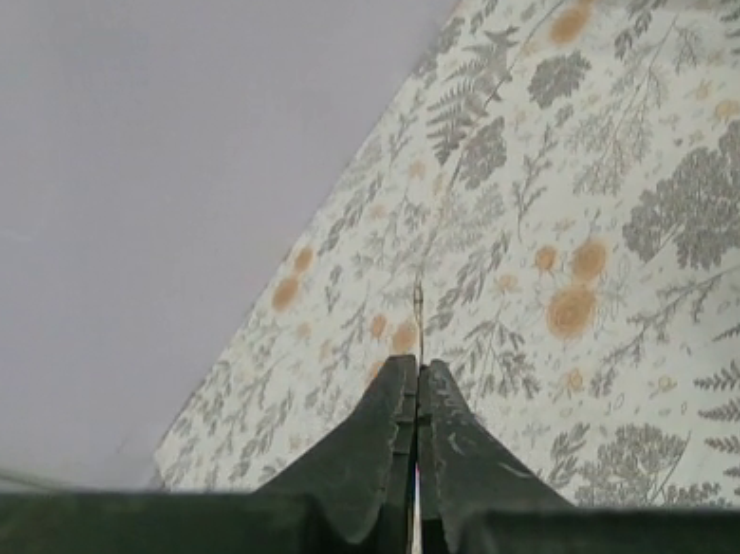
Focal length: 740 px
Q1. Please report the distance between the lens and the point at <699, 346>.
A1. 441 millimeters

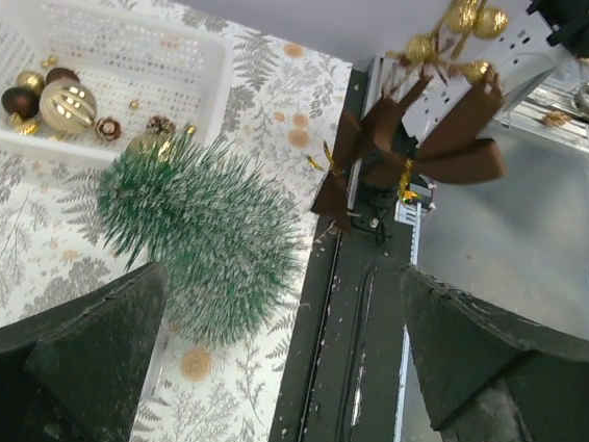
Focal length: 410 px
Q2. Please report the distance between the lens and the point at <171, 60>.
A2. 660 millimeters

